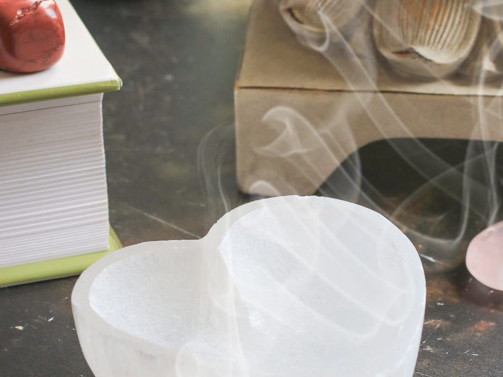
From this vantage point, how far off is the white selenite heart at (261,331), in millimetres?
That's 369 millimetres.
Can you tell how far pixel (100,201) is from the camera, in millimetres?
423 millimetres, roughly.
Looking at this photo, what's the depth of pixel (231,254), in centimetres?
I'd estimate 37 centimetres.
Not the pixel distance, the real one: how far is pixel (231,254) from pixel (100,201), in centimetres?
approx 7 centimetres
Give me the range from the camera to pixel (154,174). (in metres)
Somewhere near 0.49 metres.
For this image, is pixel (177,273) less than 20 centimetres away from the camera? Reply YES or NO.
NO
